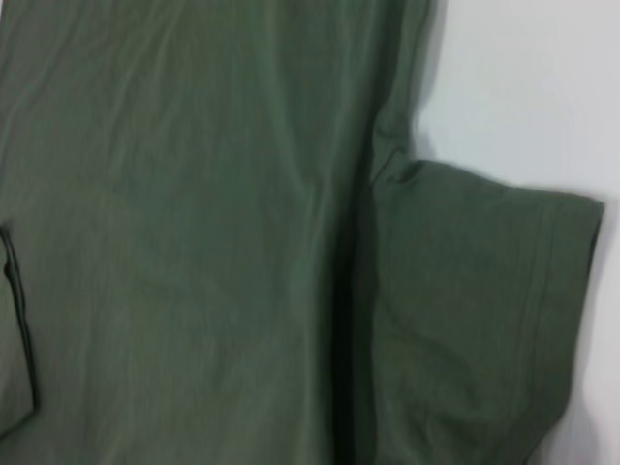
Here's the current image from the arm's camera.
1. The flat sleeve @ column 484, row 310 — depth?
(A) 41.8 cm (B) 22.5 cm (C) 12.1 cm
B
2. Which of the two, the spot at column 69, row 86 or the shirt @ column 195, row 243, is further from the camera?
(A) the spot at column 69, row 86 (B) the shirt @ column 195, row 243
A
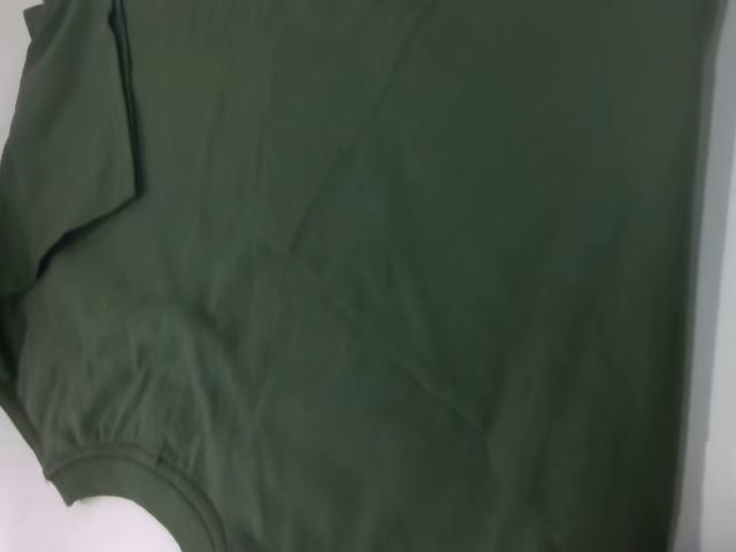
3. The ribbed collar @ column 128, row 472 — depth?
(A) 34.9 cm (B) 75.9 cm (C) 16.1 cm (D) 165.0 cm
A
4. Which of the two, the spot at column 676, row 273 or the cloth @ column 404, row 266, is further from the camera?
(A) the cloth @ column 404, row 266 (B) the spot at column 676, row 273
A
